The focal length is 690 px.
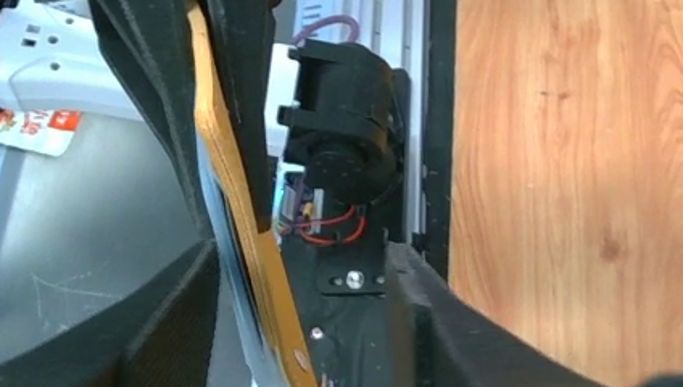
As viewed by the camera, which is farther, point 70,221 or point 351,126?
point 70,221

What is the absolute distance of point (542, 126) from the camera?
54.3 centimetres

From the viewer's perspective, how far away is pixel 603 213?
0.500 metres

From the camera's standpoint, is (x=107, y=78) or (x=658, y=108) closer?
(x=107, y=78)

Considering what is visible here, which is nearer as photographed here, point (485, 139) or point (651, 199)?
point (651, 199)

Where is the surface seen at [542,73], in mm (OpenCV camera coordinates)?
(162, -98, 560)

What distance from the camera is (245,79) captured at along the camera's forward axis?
173mm

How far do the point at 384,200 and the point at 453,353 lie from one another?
18.36 inches

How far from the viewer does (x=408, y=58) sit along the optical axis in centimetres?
61.4

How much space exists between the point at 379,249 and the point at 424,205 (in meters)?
0.053

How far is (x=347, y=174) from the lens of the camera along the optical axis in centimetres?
47.0

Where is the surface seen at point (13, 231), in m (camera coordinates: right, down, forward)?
(-0.333, 0.038, 0.698)

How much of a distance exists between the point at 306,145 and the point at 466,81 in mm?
188

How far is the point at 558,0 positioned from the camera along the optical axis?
582 mm

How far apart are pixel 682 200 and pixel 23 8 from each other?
0.459 metres

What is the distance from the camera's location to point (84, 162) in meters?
0.701

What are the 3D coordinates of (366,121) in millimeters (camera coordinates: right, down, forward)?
(16, -47, 447)

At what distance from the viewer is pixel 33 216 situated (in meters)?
0.696

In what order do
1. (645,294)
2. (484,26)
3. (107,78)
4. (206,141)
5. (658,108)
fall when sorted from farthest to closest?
(484,26)
(658,108)
(645,294)
(107,78)
(206,141)

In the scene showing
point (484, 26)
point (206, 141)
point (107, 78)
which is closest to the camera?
point (206, 141)

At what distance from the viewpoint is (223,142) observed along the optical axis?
0.158 meters

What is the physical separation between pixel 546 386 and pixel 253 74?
0.393ft

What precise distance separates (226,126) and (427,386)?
0.317 feet
